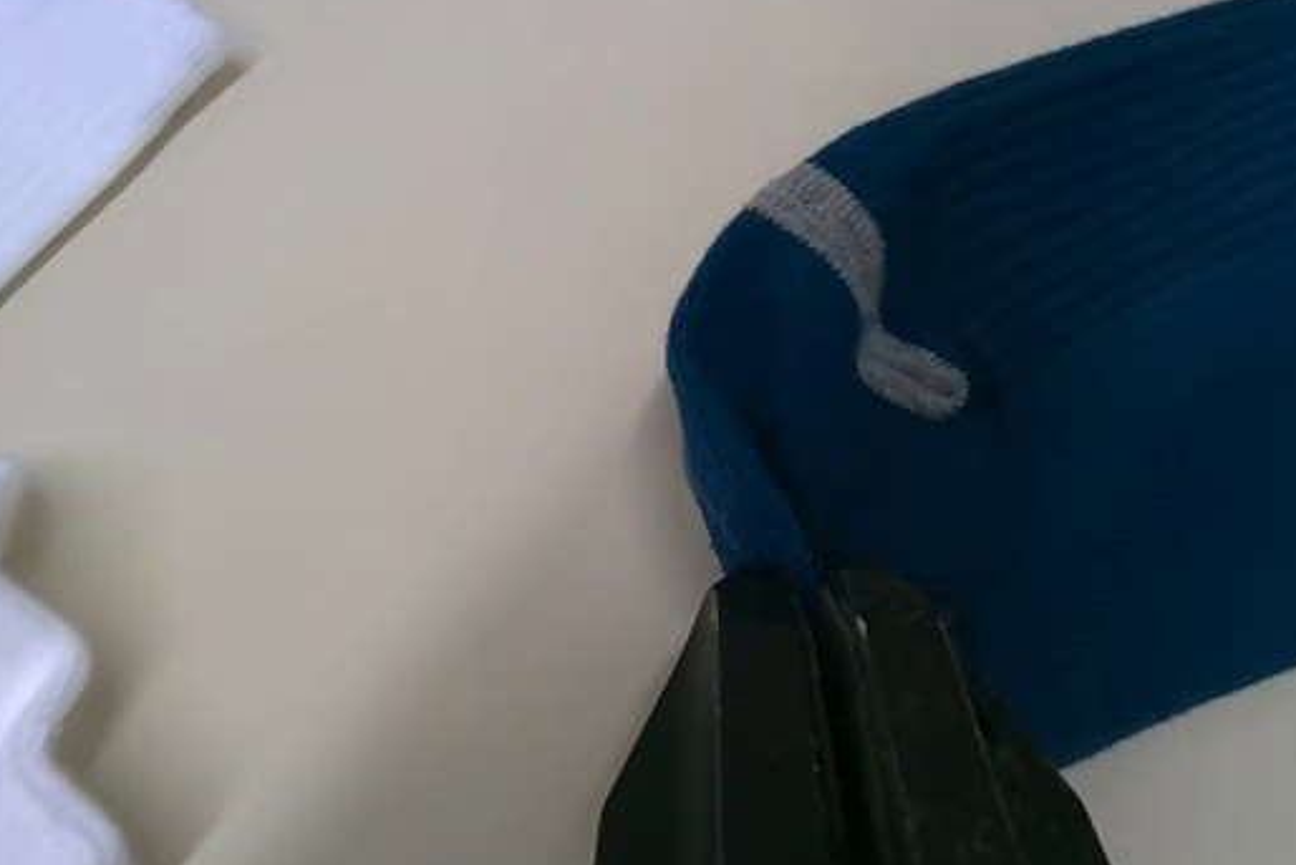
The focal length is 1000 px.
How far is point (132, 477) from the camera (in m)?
0.124
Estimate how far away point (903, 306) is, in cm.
10.9
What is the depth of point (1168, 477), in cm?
10.9
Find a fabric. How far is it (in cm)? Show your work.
Position in the image: (1120, 344)
Edge pixels: (1056, 53), (1263, 678)
Apparent size = √((1263 - 1056)² + (678 - 53)²) = 658 px
Actual size ≈ 7.0 cm
Depth = focal length × actual size / apparent size = 1000 × 7.0 / 658 = 10.6 cm
